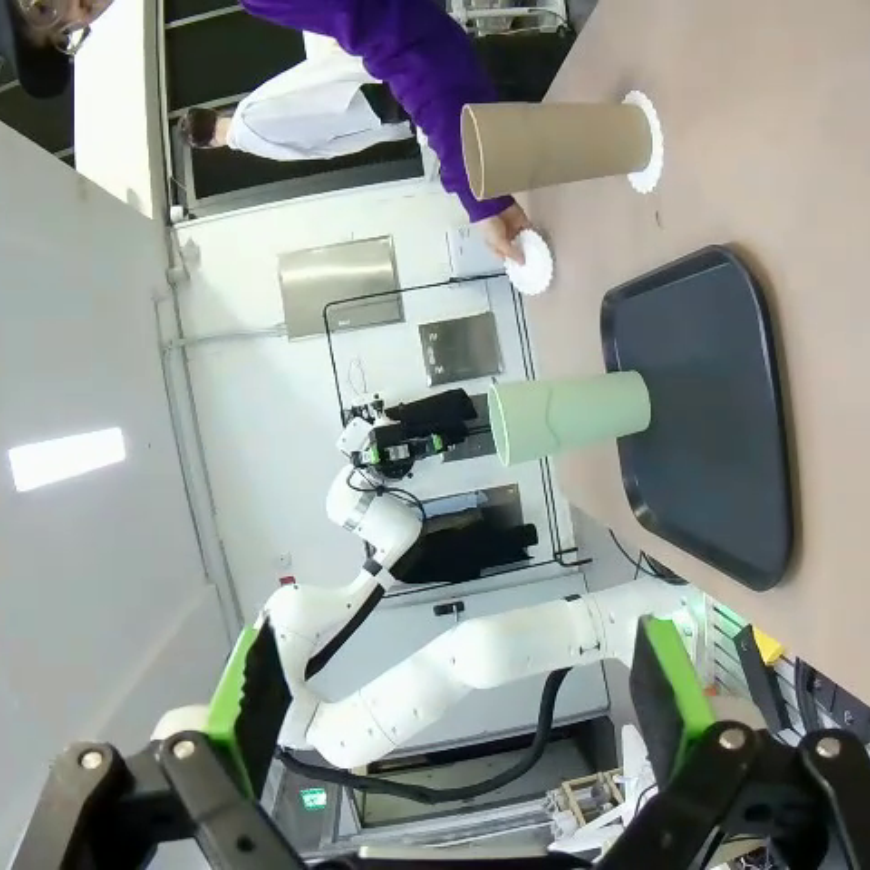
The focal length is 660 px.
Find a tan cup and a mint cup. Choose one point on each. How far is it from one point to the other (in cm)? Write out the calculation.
Tan cup: pixel (522, 145), depth ≈ 49.0 cm
Mint cup: pixel (539, 417), depth ≈ 63.2 cm
Difference in the image plane ≈ 21.6 cm
Depth difference = 63.2 − 49.0 = 14.2 cm
Total distance = √(difference in the image plane² + depth difference²) = √(21.6² + 14.2²) = 25.8 cm
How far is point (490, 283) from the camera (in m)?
4.234
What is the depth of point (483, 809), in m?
4.630
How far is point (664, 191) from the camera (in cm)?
51.9
